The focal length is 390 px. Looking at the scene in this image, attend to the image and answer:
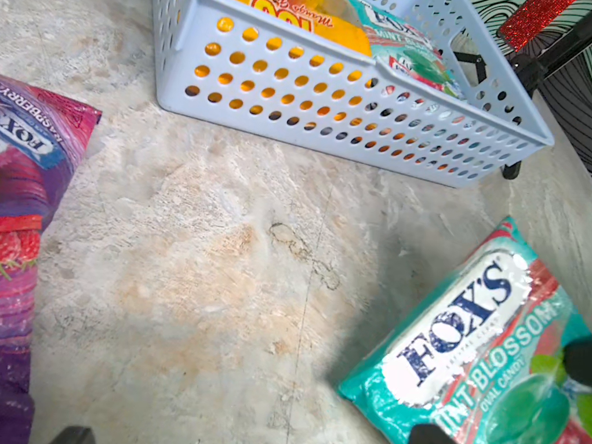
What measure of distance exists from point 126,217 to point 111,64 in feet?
0.339

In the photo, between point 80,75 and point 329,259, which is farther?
point 329,259

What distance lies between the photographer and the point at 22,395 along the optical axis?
0.408ft

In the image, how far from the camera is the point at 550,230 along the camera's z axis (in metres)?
0.498

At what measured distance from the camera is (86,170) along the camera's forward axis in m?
0.192

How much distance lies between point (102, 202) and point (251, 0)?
0.478ft

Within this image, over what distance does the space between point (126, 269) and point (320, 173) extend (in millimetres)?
167

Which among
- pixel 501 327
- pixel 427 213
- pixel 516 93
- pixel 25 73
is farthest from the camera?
pixel 516 93

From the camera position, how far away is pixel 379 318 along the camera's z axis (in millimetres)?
265

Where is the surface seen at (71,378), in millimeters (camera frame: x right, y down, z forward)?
(-91, 59, 147)

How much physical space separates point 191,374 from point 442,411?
0.446ft

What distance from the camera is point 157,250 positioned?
195 mm

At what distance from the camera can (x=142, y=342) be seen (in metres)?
0.170

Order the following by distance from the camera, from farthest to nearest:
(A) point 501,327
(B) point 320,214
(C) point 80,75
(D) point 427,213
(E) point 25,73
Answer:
(D) point 427,213
(B) point 320,214
(A) point 501,327
(C) point 80,75
(E) point 25,73

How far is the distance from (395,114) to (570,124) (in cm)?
65.7

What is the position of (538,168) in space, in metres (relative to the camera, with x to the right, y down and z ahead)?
(0.328, -0.069, 0.579)

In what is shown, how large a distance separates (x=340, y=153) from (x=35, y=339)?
242mm

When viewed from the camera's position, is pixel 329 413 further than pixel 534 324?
No

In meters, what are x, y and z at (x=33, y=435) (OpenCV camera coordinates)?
(-0.096, 0.073, 0.131)

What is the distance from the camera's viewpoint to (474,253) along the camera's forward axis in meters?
0.253

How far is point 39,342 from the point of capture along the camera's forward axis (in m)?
0.146

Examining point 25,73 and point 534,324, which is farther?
point 534,324

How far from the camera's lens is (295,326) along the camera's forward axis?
0.224 m
